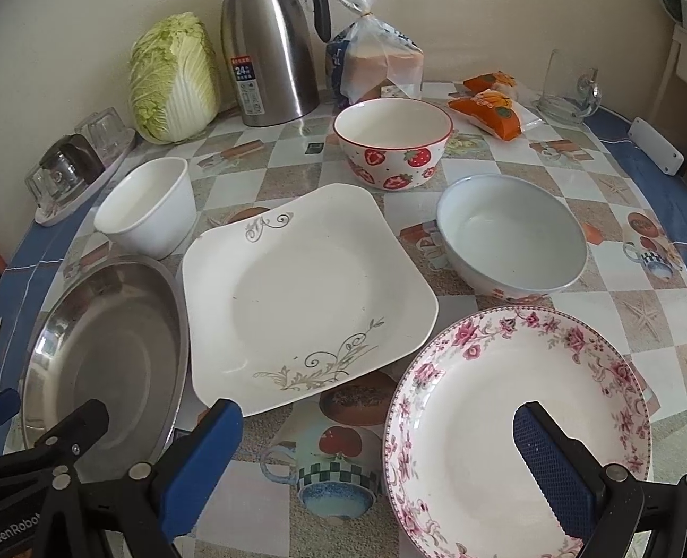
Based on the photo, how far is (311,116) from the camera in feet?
1.44

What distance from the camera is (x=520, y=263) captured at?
0.758ft

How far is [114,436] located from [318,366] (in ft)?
0.62

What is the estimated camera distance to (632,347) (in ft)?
0.60

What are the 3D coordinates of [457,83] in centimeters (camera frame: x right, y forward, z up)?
(19.0, 47.9, 35.4)

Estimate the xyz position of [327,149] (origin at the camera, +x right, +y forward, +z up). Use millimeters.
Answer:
(-21, 368, 154)

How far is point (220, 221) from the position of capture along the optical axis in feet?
1.05

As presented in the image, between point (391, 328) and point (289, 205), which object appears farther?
point (289, 205)

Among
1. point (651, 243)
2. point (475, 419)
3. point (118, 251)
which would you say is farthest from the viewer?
point (118, 251)

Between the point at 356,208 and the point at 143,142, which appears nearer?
the point at 356,208

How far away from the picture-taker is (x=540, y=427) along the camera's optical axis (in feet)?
0.25

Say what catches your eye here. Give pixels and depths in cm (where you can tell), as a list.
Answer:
- square white plate [300,293]: 24.5 cm
- steel thermos jug [268,38]: 33.8 cm
- round floral plate [471,445]: 16.6 cm
- plain white bowl [149,213]: 24.9 cm
- strawberry bowl [393,142]
- bagged bread loaf [375,59]: 33.8 cm

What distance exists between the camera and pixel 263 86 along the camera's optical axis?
38.8 cm

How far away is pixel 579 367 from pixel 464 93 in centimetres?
46.6

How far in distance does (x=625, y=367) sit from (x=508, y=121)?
1.044 feet

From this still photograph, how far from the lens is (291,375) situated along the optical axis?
7.94 inches

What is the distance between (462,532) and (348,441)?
91 mm

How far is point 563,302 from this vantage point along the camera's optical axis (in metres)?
0.22
